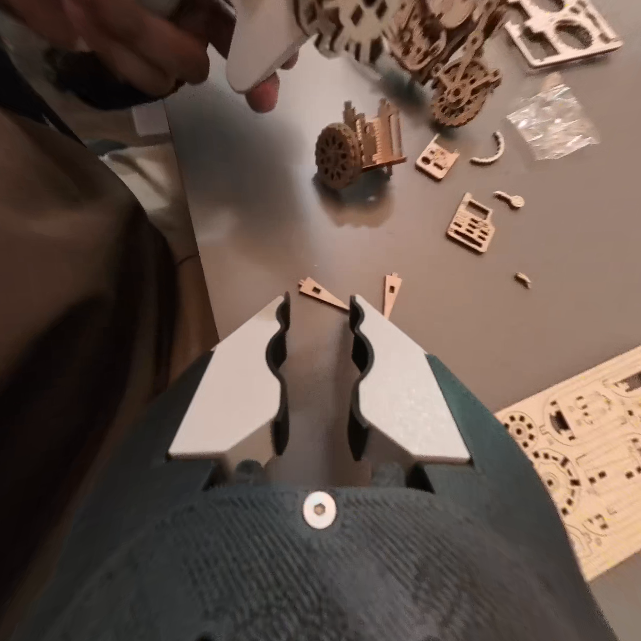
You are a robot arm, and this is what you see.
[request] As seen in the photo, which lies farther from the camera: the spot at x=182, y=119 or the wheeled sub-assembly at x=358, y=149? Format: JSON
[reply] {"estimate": "spot at x=182, y=119"}
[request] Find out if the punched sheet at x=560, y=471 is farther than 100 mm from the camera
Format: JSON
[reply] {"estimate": true}
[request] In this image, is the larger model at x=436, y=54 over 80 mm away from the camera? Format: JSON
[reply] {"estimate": true}
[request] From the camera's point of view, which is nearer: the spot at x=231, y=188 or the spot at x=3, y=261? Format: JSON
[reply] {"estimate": "spot at x=3, y=261"}
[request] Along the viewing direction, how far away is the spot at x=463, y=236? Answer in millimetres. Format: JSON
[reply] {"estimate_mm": 183}
